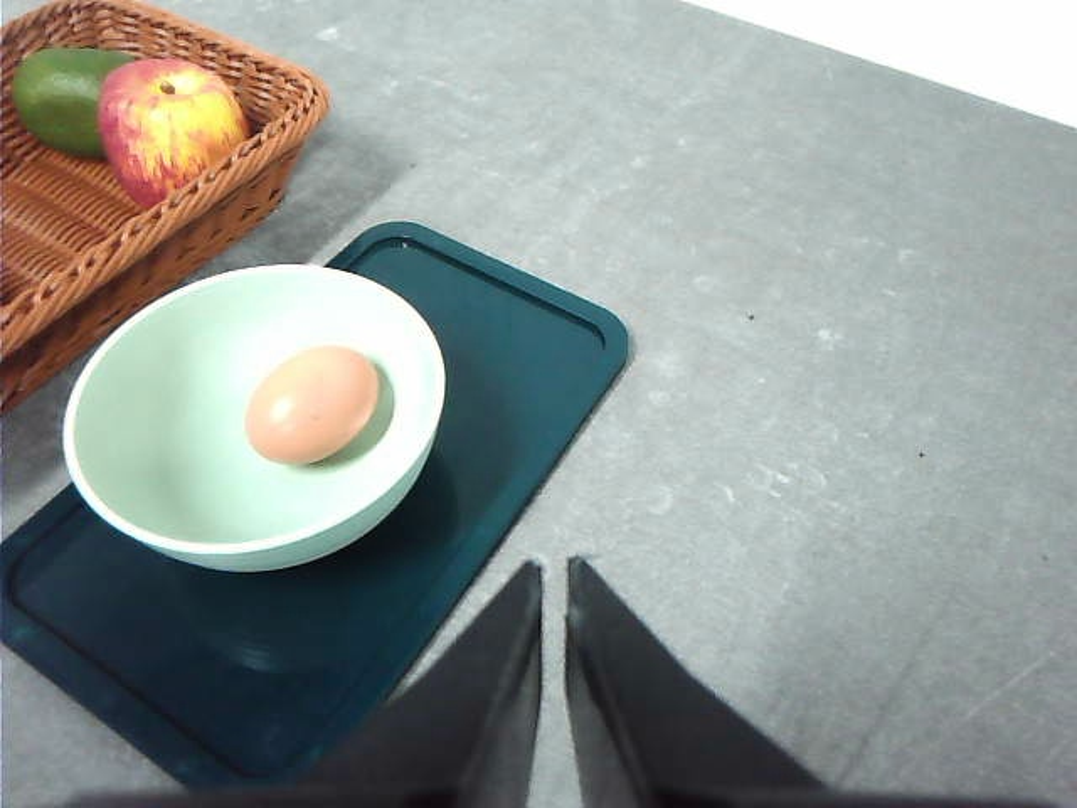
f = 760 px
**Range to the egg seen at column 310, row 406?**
Estimated at 307 mm.

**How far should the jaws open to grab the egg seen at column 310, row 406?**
Roughly 57 mm.

